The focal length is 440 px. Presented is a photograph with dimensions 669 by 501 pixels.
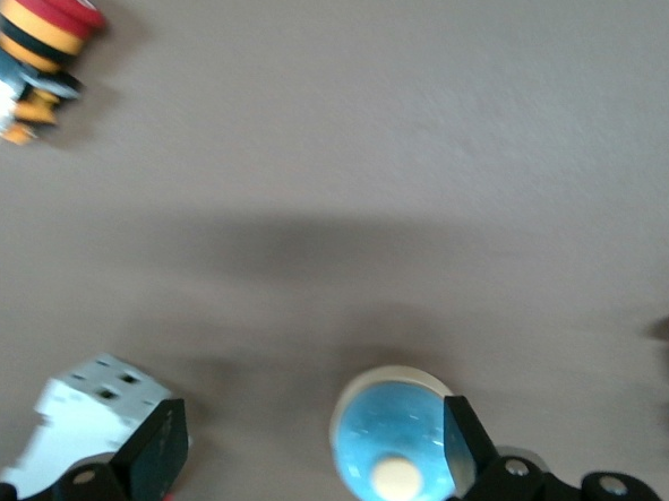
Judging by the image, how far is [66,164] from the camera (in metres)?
0.230

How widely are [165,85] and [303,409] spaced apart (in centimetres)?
17.7

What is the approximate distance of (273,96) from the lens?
0.207 metres

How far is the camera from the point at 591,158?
0.187 metres

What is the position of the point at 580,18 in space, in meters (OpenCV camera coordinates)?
(0.104, -0.098, 0.181)

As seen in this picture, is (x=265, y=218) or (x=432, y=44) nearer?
(x=432, y=44)

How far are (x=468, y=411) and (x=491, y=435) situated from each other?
95mm

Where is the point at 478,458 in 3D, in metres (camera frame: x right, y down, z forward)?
(0.038, 0.054, 0.113)

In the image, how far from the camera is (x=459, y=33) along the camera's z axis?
7.46 inches

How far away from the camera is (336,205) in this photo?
0.209 metres

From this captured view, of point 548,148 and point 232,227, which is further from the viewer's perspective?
point 232,227

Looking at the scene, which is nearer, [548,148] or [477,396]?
[548,148]

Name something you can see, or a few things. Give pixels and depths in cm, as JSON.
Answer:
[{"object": "blue bell", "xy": [392, 448], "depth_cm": 18.2}]

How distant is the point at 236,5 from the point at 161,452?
19.0 centimetres

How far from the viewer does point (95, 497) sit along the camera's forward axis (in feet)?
0.320

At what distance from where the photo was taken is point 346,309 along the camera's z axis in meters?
0.216

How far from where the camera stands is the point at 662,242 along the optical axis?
18.7 centimetres

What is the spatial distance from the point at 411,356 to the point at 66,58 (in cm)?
22.0
